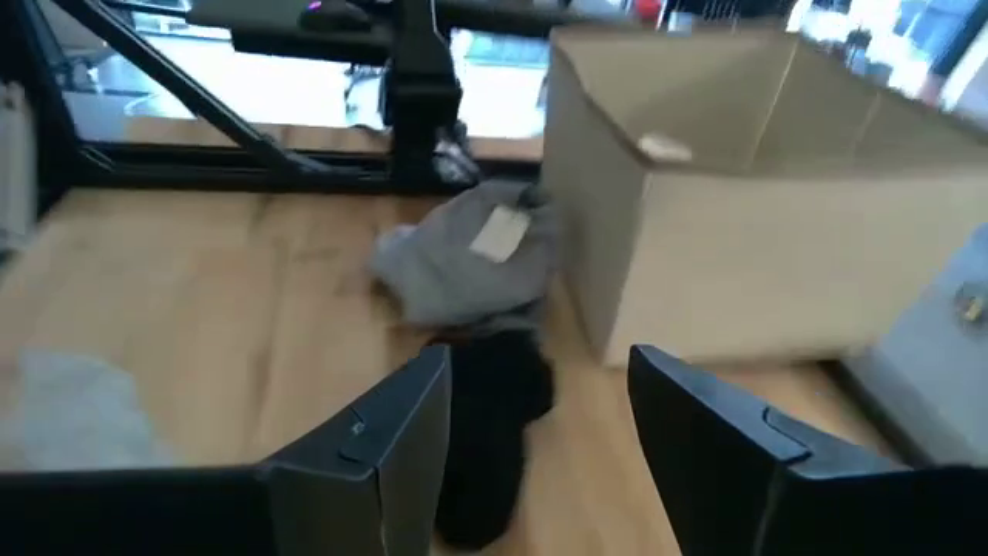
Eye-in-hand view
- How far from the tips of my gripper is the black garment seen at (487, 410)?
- 23.1 centimeters.
